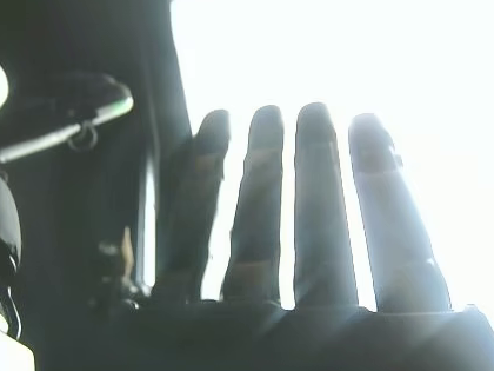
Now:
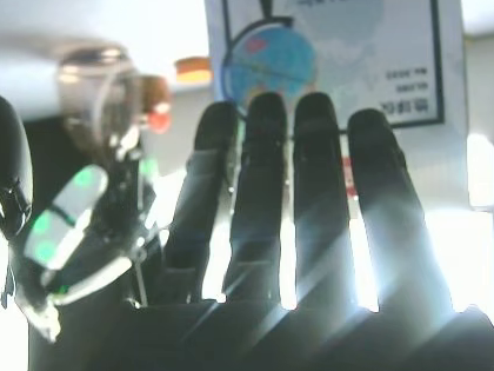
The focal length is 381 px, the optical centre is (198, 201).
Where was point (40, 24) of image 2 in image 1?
out of view
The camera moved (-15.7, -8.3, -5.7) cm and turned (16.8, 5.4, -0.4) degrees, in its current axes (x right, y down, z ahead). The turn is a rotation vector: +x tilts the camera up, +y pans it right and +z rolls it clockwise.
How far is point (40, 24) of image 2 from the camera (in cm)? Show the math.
Match in image 1: out of view, so can't triangulate
Estimated depth ≈ 25.2 cm
